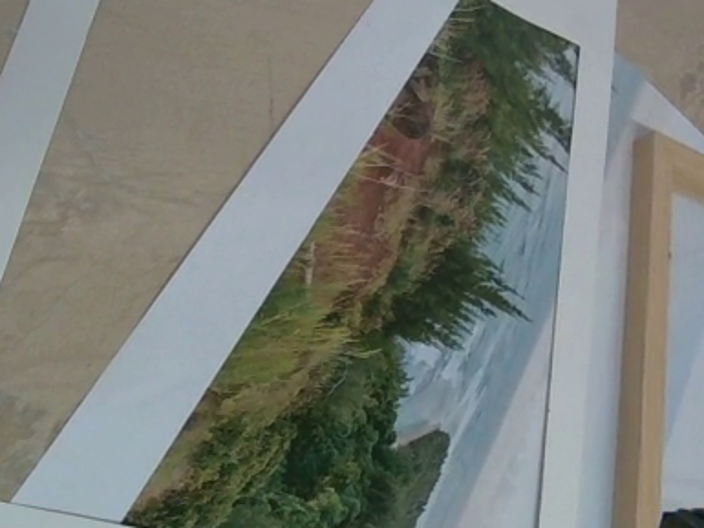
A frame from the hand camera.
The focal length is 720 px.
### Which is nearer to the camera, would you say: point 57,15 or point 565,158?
point 57,15

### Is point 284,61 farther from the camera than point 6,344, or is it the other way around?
point 284,61

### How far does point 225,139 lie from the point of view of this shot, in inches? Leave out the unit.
12.3

